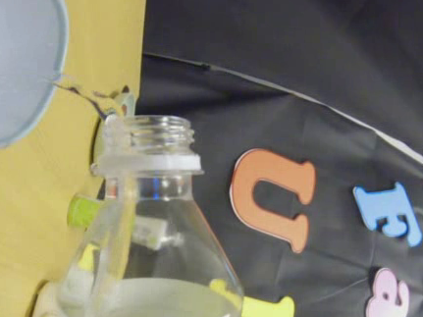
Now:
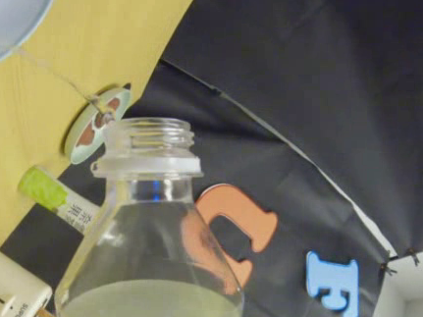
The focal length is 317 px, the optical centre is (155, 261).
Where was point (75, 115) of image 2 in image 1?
[93, 132]
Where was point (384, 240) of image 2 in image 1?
[417, 155]
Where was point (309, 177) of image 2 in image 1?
[325, 117]
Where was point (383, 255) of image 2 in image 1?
[421, 170]
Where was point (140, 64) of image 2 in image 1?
[128, 62]
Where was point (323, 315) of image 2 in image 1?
[389, 244]
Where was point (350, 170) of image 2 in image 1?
[359, 100]
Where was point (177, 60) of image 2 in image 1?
[157, 49]
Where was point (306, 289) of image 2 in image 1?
[365, 224]
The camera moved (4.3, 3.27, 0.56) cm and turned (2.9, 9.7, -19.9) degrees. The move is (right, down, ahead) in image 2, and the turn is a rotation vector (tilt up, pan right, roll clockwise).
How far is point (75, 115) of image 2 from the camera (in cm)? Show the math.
In image 1: (93, 132)
Lens distortion: too large to triangulate
Depth by eye ≈ 59.1 cm
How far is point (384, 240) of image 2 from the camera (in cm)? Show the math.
In image 1: (417, 155)
Lens distortion: too large to triangulate
Depth by eye ≈ 121.2 cm
